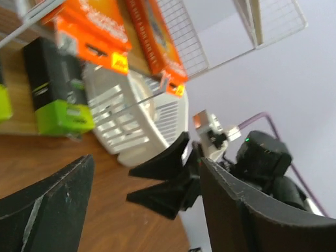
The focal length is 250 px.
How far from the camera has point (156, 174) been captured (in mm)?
437

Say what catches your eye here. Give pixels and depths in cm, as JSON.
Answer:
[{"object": "orange cards", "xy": [94, 16], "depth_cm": 22.6}]

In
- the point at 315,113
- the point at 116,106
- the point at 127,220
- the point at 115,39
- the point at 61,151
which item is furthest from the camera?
the point at 315,113

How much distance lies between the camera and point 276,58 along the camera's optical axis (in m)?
0.82

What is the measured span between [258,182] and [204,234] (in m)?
0.61

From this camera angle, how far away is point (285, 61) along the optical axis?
2.666 feet

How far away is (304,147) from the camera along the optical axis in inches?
31.36

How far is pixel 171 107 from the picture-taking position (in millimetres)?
868

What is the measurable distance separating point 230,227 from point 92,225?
48.2 cm

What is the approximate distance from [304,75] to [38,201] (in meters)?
0.87

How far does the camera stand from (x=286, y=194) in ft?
1.28

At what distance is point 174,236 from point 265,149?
546mm

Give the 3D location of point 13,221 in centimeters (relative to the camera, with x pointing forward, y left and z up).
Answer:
(6.5, 4.0, -2.5)

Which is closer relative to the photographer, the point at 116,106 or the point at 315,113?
the point at 116,106

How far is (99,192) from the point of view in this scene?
0.56 meters

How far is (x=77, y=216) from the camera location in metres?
0.12

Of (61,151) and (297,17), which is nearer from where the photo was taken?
(61,151)

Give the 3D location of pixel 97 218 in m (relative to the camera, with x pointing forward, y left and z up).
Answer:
(0.527, 0.147, -0.193)
